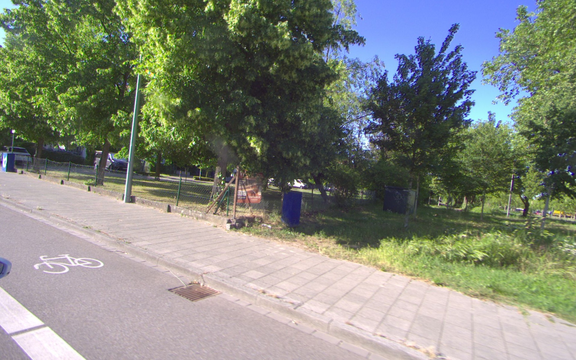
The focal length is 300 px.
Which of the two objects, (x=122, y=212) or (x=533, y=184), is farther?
(x=533, y=184)

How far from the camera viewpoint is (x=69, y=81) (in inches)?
450

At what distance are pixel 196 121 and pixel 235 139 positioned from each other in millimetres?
1001

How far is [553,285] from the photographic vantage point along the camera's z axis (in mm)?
5437

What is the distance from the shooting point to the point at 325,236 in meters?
7.83

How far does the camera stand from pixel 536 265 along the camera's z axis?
20.6 ft

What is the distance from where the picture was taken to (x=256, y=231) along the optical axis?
7.35 m

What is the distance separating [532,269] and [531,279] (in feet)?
2.81

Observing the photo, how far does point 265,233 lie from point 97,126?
8.70m

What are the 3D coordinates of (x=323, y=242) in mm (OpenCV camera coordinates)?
(839, 1296, 7274)

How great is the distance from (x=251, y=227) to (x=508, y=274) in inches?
220

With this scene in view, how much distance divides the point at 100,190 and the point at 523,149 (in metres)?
27.4

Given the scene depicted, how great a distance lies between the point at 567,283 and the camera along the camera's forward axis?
5209mm

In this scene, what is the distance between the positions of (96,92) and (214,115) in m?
6.88

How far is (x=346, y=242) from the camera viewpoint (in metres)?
7.59

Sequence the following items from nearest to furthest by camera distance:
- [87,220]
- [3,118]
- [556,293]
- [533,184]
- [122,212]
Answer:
[556,293], [87,220], [122,212], [3,118], [533,184]

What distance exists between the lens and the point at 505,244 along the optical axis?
21.6 feet

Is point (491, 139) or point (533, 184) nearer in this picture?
point (491, 139)

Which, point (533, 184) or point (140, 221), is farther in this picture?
point (533, 184)

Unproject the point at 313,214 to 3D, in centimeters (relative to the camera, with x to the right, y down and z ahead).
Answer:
(98, 102, 1189)

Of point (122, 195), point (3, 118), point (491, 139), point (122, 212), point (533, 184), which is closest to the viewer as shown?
point (122, 212)

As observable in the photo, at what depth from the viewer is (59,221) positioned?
655 centimetres

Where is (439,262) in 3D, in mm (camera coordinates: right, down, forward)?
(3020, 1444, 5953)
